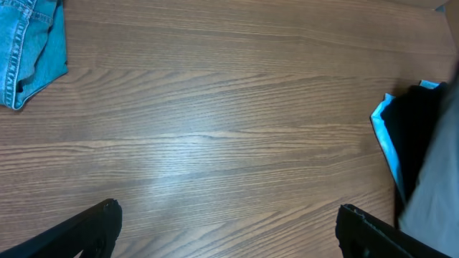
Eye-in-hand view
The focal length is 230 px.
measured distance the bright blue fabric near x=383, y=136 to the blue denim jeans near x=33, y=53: 72.0 cm
